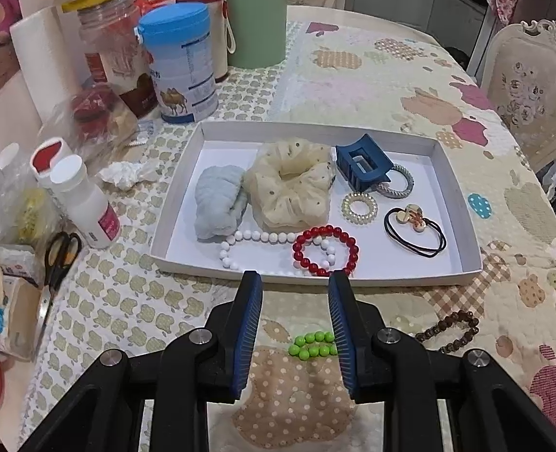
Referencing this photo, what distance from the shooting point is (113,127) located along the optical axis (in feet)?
1.20

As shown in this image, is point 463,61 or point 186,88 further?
point 463,61

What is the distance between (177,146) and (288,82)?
23.7 centimetres

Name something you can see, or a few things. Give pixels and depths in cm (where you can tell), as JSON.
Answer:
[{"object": "white tray", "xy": [455, 187], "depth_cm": 32.2}, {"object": "brown bead bracelet", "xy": [450, 331]}, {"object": "green bead bracelet", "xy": [312, 343]}, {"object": "red bead bracelet", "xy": [326, 251]}, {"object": "green flask", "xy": [255, 2], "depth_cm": 41.9}, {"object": "blue-lidded tin", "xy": [182, 66], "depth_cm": 35.1}]

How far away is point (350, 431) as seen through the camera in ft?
0.69

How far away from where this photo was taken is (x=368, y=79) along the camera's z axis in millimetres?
510

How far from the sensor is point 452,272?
28.7cm

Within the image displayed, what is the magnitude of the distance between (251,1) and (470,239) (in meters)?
0.50

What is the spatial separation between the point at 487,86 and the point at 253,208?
983 mm

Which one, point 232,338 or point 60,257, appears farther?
point 60,257

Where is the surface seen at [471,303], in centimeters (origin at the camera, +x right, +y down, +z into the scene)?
(20.7, 8.8, 26.8)

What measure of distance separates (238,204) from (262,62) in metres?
0.36

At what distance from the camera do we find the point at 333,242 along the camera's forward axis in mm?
312

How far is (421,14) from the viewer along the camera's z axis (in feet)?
7.87

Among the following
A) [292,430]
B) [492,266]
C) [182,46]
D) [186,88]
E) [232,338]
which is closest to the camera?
[232,338]

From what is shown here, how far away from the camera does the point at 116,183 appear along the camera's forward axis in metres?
0.33

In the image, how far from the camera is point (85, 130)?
13.75 inches

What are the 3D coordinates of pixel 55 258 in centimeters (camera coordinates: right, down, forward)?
(-27.1, 4.5, 29.1)
